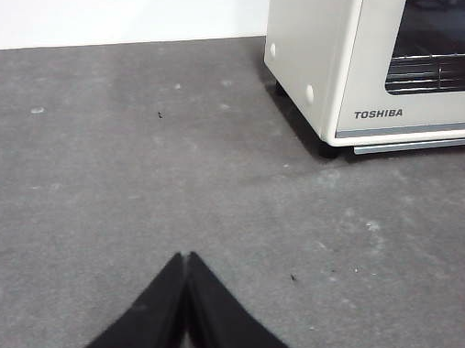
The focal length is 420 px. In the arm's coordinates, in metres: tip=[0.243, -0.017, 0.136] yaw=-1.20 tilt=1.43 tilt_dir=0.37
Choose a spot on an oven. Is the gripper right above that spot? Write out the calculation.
Oven: at (371, 34)
Spot straight below the gripper: below the picture
Offset right in the picture ~ 0.136 m
Offset up in the picture ~ 0.221 m
Picture right, in the arm's axes = (cos(yaw), sin(yaw)) = (cos(-1.20), sin(-1.20)) = (0.362, -0.932)
Picture up, in the arm's axes = (-sin(yaw), cos(yaw)) = (0.932, 0.362)
Move = offset right * picture right + offset up * picture up = 0.136 * (0.362, -0.932) + 0.221 * (0.932, 0.362) = (0.255, -0.047) m
New position = tip + move = (0.243, -0.017) + (0.255, -0.047) = (0.498, -0.064) m
Length of the move = sqrt(0.255**2 + (-0.047)**2) = 0.259 m
Lined up (within 0.02 m)? 0.259 >= 0.02, so no
